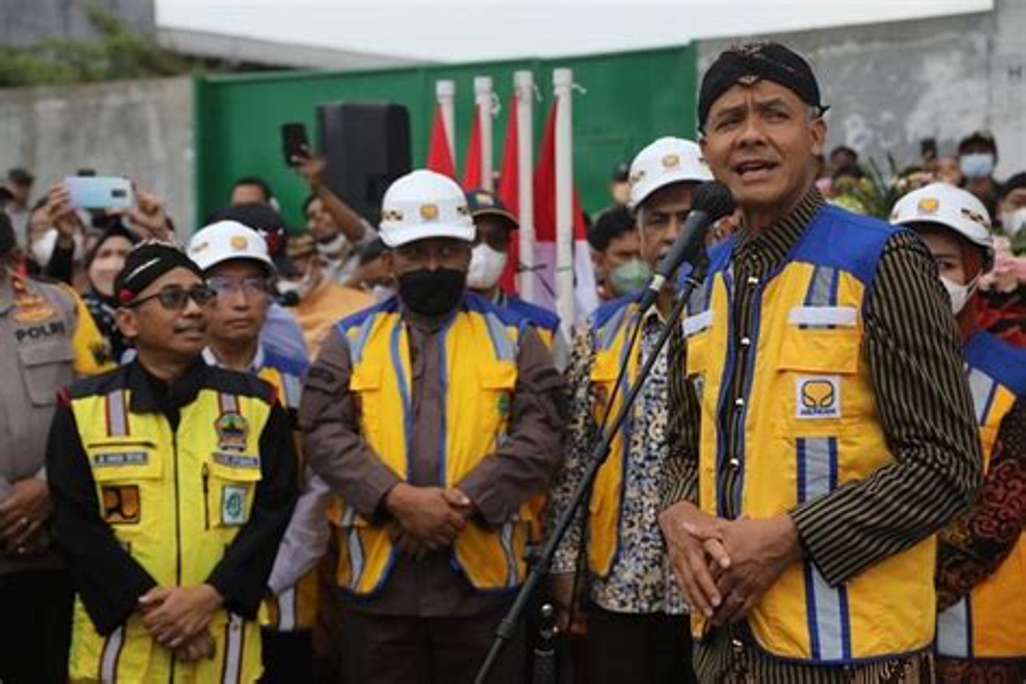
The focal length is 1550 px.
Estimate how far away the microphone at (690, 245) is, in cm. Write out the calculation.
Edge pixels: (711, 180), (642, 314)
Physical span across the view ≈ 32.8 cm
Span in the image = sqrt((711 - 642)^2 + (314 - 180)^2) = 151 px
Depth = focal length * physical span / span in the image = 1550 * 32.8 / 151 = 336.7 cm
